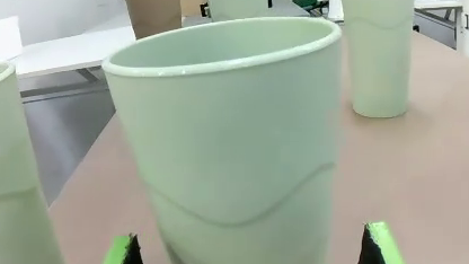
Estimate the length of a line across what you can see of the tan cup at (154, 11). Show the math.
Real size: about 8.1 cm
Endpoints: (129, 18), (180, 5)
Size in the image = sqrt((180 - 129)^2 + (18 - 5)^2) = 53 px
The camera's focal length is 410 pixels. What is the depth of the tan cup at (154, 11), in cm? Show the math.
Depth = focal length * real size / size in the image = 410 * 8.1 / 53 = 62.7 cm
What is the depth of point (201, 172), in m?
0.128
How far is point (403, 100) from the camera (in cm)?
44.6
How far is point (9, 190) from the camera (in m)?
0.160
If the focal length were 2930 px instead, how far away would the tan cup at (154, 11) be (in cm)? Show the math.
Depth = focal length * real size / size in the image = 2930 * 8.1 / 53 = 447.8 cm
